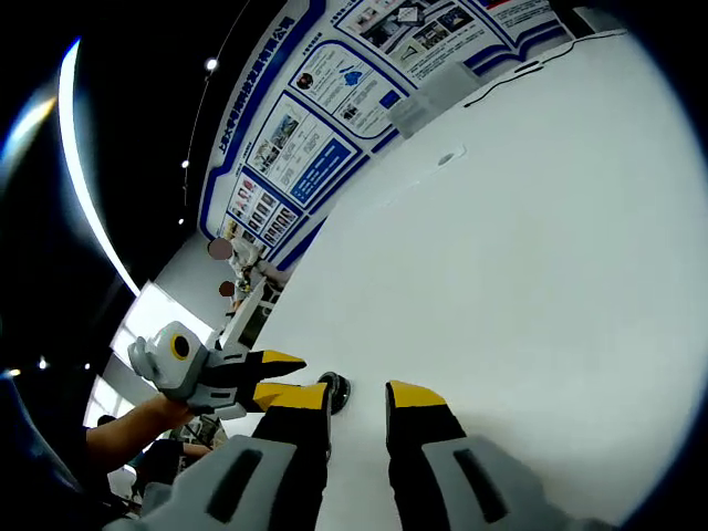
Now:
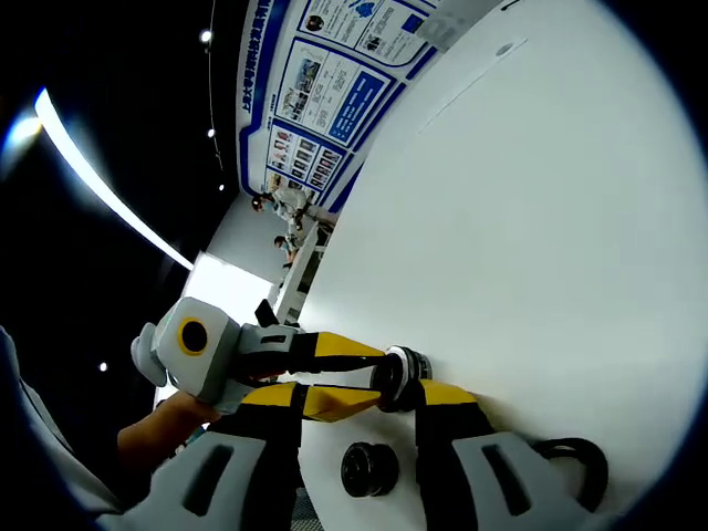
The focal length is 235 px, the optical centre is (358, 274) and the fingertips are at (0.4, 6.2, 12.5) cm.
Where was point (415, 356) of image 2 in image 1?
[343, 378]
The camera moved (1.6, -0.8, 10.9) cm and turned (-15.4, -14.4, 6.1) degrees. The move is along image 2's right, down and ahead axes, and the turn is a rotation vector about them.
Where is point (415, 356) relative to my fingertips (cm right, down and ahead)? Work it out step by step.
Same point in image 1: (343, 378)
Lens distortion: too large to triangulate
Estimated depth ≈ 13.1 cm
Right of the camera ≈ 3.4 cm
Down from the camera ≈ 4.9 cm
Offset = (right, down, depth) - fingertips = (3.4, 4.9, 13.1) - (0.4, 6.2, 12.5) = (3.0, -1.3, 0.6) cm
Is that point where the fingertips would close? maybe
